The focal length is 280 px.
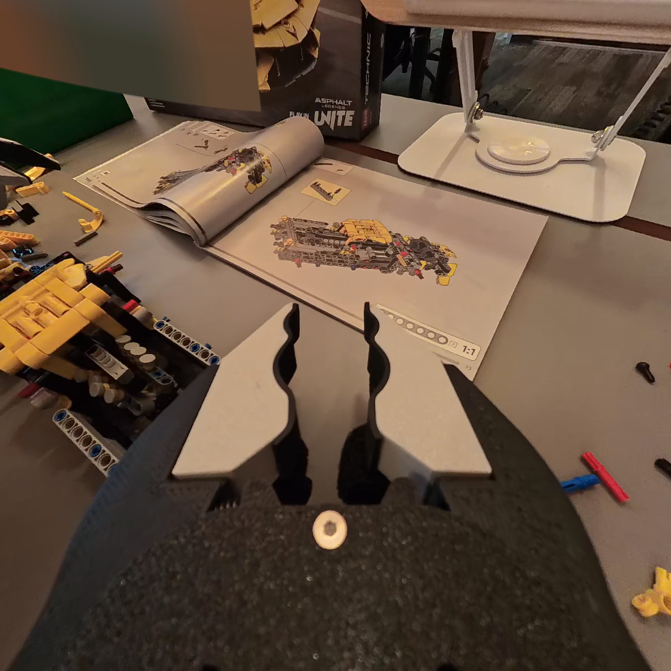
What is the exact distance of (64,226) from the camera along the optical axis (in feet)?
1.019

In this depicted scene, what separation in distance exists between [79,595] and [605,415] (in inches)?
9.08

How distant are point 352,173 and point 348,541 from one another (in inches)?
13.73

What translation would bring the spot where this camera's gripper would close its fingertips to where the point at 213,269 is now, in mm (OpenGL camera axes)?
(-110, 45, -104)

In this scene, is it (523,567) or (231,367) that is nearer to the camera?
(523,567)

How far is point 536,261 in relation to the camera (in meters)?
0.232

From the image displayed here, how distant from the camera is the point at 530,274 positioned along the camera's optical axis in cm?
22.5

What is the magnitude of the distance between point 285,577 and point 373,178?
346mm

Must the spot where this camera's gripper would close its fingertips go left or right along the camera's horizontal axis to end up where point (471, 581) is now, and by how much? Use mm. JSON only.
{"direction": "right", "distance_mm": 22}

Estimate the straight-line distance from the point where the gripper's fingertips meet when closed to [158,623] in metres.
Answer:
0.128

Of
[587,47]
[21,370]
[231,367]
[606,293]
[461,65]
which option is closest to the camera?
[231,367]

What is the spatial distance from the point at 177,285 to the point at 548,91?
9.566ft

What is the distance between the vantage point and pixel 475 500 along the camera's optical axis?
5.7 centimetres

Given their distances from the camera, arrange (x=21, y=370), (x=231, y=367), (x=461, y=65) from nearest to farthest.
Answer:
(x=231, y=367)
(x=21, y=370)
(x=461, y=65)

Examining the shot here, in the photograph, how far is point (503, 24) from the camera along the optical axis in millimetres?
197

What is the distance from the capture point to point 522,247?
0.240 meters

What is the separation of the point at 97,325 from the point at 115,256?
0.080m

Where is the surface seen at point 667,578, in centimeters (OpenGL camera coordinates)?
(14.2, -10.4, -12.1)

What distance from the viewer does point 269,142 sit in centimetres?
29.8

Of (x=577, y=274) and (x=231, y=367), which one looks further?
(x=577, y=274)

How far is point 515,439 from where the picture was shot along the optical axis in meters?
0.069

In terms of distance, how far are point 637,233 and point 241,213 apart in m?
0.357

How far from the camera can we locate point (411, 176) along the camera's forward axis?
316 mm

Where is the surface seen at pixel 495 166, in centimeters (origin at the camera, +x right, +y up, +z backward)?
(17.0, 18.0, -29.9)

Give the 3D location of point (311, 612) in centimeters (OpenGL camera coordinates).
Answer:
(-0.4, -4.0, -4.1)

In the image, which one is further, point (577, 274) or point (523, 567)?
point (577, 274)

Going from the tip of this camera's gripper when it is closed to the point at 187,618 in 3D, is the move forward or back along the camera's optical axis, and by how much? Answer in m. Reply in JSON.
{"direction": "back", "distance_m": 0.112}
